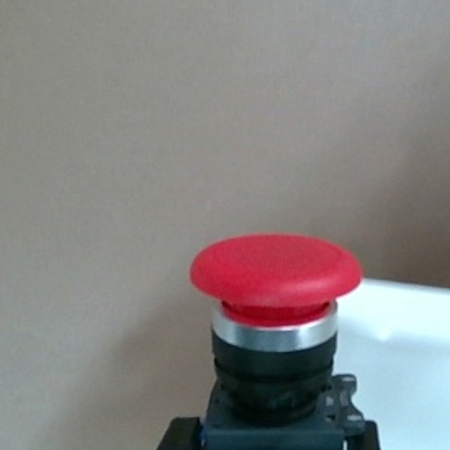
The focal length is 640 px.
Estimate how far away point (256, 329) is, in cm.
13.7
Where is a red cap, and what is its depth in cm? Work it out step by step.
Position in the image: (272, 279)
Opposite edges: (192, 280), (359, 280)
Size in pixels = 359 - 192 = 167 px
Actual size ≈ 3.8 cm
Distance from the camera = focal length × actual size / size in pixels = 640 × 3.8 / 167 = 14.6 cm
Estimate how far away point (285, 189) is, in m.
0.431
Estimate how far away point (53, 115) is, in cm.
42.9
